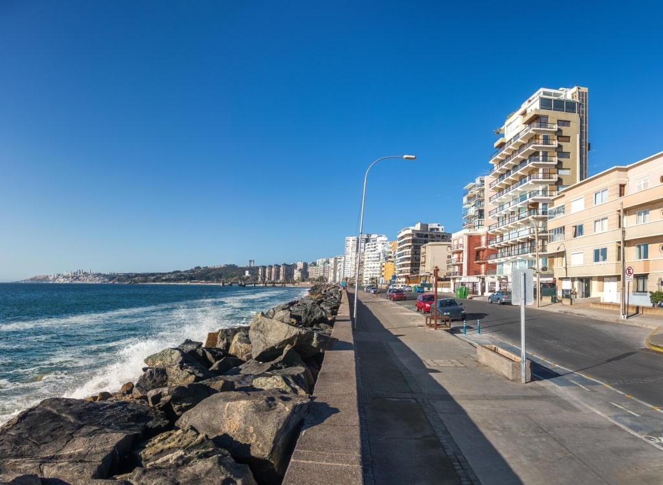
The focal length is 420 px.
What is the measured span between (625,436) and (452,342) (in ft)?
31.5

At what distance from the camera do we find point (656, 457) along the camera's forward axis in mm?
5938

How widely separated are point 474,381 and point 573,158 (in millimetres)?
53326

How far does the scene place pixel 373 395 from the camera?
8.52 meters

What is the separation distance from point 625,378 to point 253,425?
10686 mm

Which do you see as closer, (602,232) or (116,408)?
(116,408)

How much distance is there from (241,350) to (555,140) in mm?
53418

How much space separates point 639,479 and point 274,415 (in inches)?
181

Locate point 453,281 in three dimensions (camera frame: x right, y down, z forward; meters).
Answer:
(22.62, 7.32, 78.25)

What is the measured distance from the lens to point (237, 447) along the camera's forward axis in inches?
196

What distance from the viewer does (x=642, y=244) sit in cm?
3122

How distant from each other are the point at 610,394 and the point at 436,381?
3.79 m

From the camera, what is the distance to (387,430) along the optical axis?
661 centimetres

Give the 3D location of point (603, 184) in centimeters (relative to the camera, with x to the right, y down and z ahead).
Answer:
(2283, -483, 3541)

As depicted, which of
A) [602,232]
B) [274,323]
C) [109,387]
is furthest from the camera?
[602,232]

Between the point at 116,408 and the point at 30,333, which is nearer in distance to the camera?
the point at 116,408

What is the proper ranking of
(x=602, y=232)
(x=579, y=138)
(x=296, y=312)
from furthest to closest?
(x=579, y=138), (x=602, y=232), (x=296, y=312)

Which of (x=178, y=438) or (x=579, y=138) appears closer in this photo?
(x=178, y=438)

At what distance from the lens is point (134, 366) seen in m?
16.5

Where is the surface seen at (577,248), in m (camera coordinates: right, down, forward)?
(22.88, 0.54, 39.31)

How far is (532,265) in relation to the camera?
5138 centimetres

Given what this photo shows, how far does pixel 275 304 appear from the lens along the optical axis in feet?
190

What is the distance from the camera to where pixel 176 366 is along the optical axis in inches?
385
